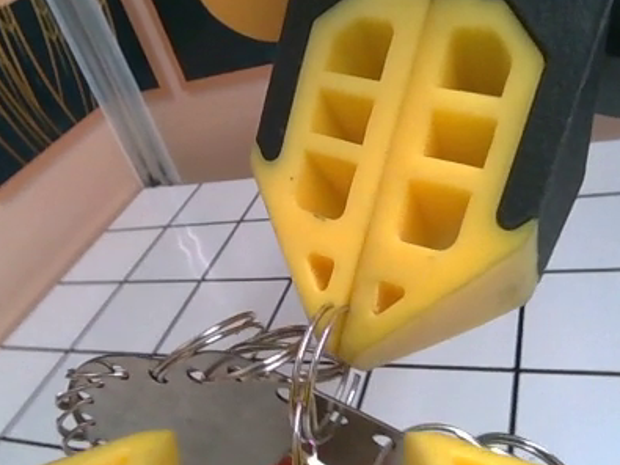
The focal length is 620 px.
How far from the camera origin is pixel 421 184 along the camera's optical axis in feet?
0.333

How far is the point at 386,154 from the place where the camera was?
0.103 metres

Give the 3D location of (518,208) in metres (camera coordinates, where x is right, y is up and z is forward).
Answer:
(0.031, 0.004, 0.094)

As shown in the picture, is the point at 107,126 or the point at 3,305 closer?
the point at 3,305

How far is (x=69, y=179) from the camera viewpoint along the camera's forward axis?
2.533 ft

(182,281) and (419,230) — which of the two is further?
(182,281)

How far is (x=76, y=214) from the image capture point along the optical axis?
2.556 feet

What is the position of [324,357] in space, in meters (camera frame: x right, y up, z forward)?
(0.002, -0.023, 0.113)

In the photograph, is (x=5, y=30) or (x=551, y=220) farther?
(x=5, y=30)

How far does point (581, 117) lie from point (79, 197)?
2.522 feet

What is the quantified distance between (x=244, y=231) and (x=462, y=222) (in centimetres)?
56.6

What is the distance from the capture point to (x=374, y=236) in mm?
104

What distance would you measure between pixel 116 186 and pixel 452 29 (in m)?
0.805

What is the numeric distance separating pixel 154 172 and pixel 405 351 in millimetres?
823

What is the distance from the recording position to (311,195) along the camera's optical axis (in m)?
0.113

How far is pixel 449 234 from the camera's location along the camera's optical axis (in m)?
0.111

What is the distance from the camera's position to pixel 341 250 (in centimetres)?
10.6
